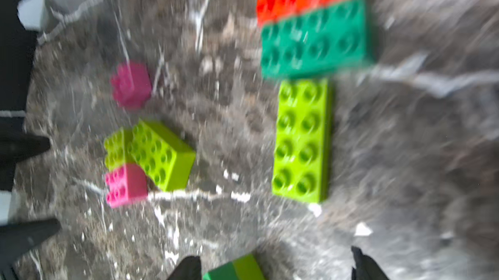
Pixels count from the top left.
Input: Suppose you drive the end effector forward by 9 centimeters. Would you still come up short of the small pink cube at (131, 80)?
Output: Yes.
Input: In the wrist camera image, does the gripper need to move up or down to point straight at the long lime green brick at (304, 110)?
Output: Up.
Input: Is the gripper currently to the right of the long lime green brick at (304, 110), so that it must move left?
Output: No.
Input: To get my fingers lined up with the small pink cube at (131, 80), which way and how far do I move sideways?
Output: Left by 13.7 centimeters.
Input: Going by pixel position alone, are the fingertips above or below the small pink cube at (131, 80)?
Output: Below.
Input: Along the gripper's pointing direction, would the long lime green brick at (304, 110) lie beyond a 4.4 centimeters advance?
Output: Yes.
